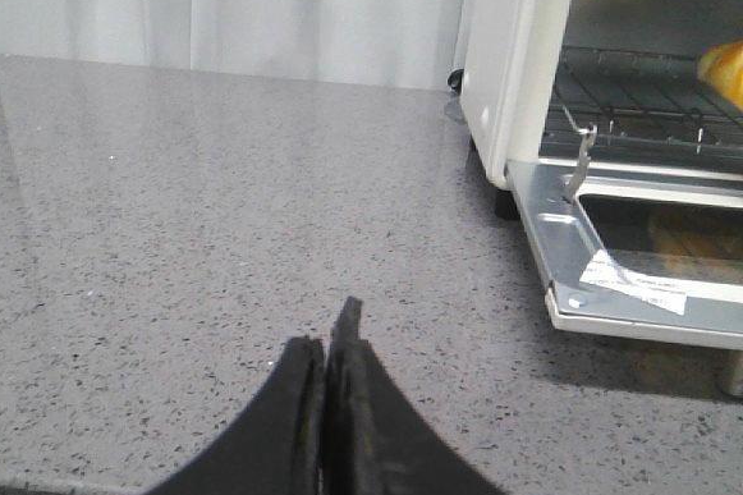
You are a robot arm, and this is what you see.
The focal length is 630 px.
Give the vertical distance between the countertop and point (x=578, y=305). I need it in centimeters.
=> About 3.4 centimetres.
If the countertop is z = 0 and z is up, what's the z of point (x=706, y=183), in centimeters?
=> About 4.0 centimetres.
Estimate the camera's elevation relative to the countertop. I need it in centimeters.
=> About 15.5 centimetres.
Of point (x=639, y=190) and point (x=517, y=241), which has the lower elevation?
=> Point (x=517, y=241).
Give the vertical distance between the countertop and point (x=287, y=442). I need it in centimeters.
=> About 9.8 centimetres.
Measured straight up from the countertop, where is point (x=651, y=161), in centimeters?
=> About 4.3 centimetres.
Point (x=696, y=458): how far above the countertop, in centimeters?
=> About 0.0 centimetres.
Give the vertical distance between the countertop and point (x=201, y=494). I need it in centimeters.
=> About 10.2 centimetres.
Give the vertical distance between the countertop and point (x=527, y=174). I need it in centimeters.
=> About 4.0 centimetres.
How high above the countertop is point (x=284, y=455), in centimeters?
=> About 9.9 centimetres.
